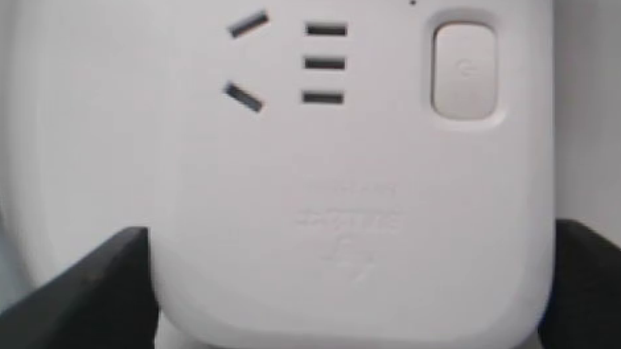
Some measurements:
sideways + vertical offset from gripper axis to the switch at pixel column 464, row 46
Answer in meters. Go 0.020 meters right and 0.045 meters up.
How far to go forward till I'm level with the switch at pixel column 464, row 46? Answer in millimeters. I'd say 10 millimeters.
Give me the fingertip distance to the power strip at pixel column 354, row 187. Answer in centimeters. approx 2.3 centimeters
